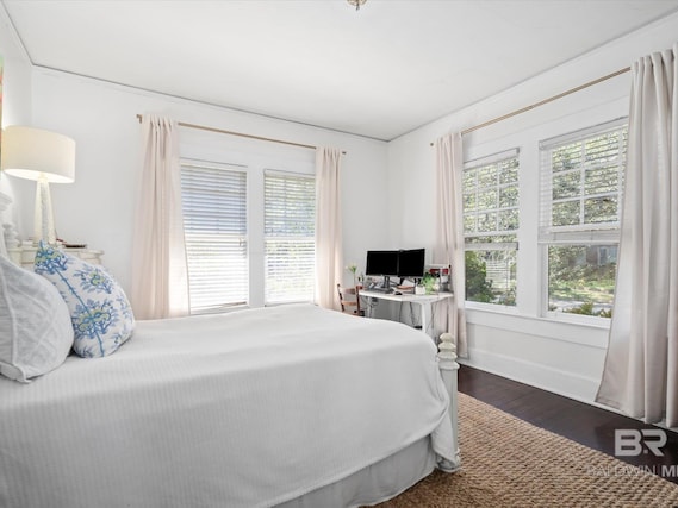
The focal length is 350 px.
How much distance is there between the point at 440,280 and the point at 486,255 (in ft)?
1.80

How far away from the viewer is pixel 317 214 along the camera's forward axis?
14.2ft

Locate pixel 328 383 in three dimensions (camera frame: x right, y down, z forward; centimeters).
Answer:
(-4, 53, 145)

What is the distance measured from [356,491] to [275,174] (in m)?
3.40

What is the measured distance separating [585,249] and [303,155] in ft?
10.3

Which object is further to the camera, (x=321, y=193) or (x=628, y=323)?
(x=321, y=193)

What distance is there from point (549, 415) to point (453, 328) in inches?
50.2

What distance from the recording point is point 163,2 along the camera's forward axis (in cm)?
227

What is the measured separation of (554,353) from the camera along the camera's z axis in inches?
117

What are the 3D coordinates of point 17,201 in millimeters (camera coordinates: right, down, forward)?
(-2485, -407, 2836)

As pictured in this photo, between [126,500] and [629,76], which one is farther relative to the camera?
[629,76]

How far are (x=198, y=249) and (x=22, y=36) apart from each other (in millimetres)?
2064

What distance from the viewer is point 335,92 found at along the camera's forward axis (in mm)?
3470

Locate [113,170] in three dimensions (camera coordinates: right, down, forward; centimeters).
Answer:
(-209, -78, 337)

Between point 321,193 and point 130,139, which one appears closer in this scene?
point 130,139

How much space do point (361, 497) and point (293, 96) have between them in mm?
3399

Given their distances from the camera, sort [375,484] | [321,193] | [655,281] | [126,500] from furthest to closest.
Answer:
[321,193] > [655,281] > [375,484] > [126,500]

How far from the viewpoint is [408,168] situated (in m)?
4.61

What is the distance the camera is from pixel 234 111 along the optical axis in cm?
392

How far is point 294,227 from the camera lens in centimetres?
430

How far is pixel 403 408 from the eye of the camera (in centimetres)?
162

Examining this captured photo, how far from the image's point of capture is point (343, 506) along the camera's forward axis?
150 cm

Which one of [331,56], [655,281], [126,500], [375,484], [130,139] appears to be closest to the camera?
[126,500]
